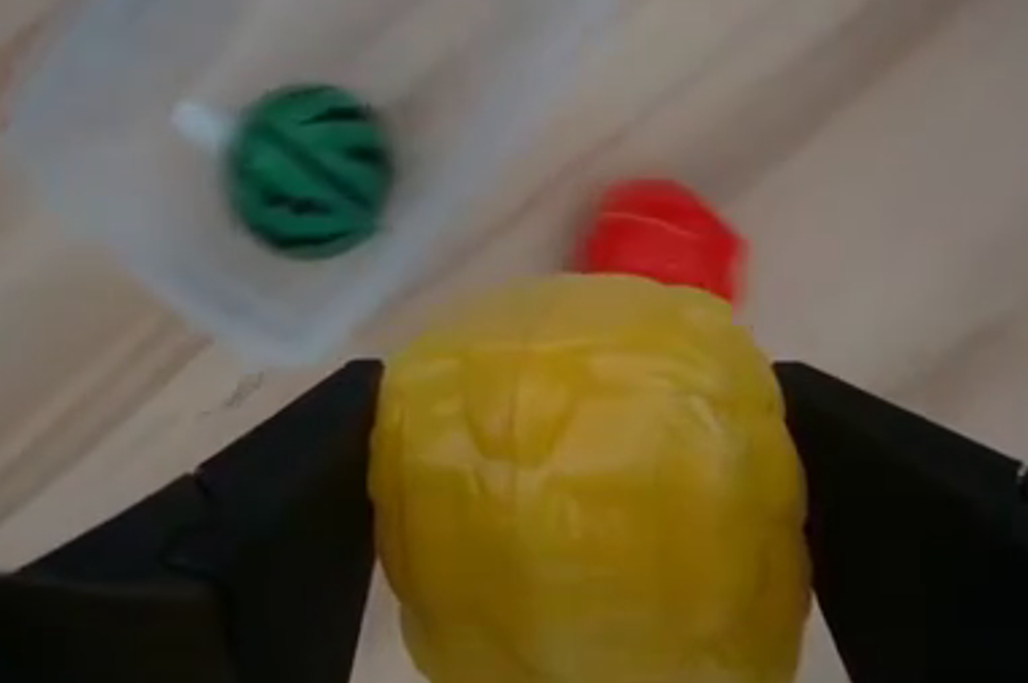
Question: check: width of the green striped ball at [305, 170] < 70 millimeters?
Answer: Yes.

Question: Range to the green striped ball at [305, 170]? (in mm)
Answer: 287

